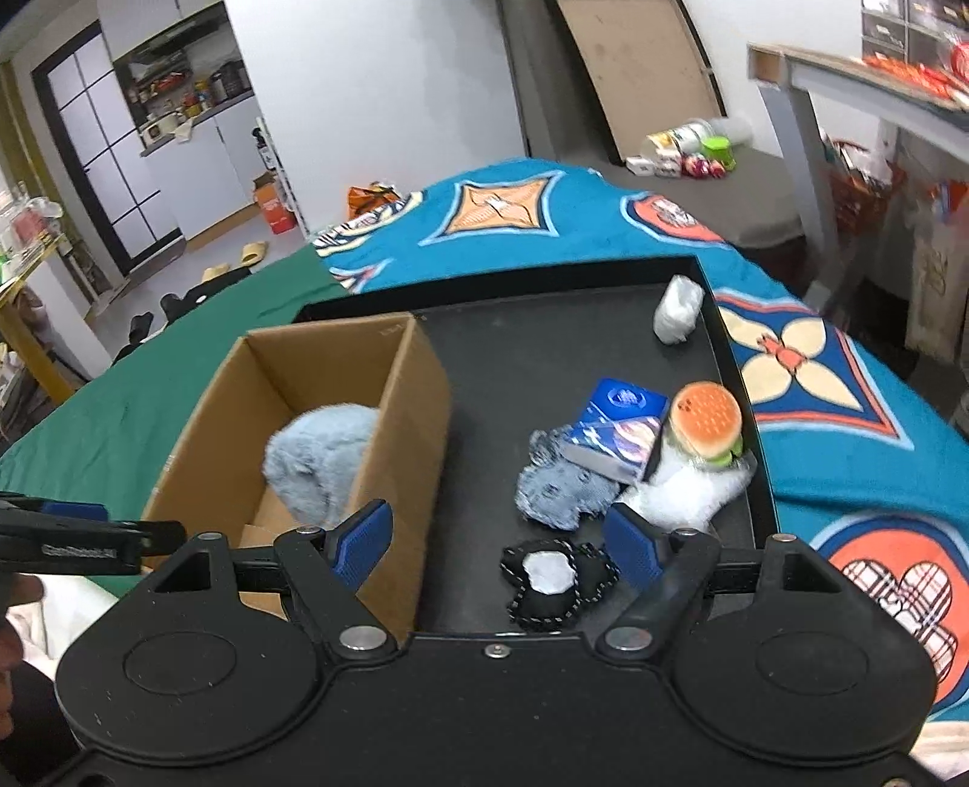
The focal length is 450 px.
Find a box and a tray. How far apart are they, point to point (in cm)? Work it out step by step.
Box: at (613, 435), depth ≈ 26.9 cm
Tray: at (522, 342), depth ≈ 38.4 cm
Offset in the image plane ≈ 8.5 cm
Depth offset = 38.4 - 26.9 = 11.5 cm
Total distance = √(offset in the image plane² + depth offset²) = √(8.5² + 11.5²) = 14.3 cm
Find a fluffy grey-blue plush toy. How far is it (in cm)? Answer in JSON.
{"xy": [314, 457], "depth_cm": 23.5}
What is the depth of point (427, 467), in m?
0.268
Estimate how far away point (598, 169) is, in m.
0.721
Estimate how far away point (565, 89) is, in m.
0.675
